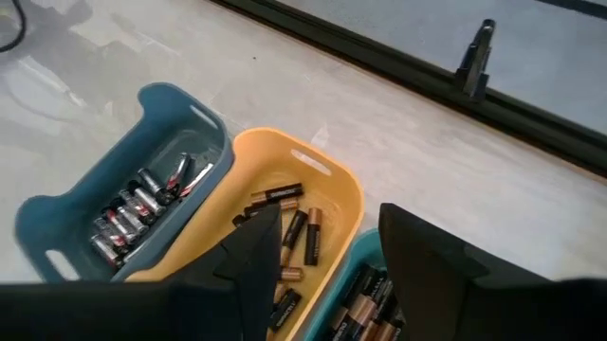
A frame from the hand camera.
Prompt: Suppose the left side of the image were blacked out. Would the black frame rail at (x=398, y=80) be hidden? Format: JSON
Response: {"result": "no"}

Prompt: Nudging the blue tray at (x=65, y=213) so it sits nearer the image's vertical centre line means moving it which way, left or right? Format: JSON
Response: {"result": "right"}

